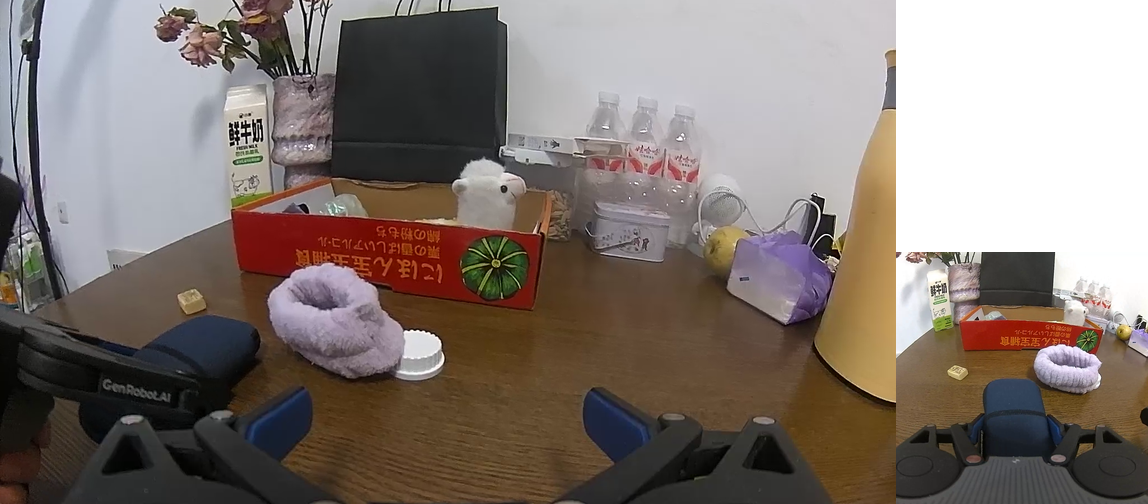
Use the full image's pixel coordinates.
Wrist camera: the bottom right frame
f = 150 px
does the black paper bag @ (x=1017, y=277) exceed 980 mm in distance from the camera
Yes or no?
No
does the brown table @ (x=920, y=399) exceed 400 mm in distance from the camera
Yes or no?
No
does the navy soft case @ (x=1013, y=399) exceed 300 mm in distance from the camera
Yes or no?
No
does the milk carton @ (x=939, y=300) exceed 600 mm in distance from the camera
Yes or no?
No
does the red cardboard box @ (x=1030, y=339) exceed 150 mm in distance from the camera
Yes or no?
Yes
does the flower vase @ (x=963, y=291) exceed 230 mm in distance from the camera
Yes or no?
Yes
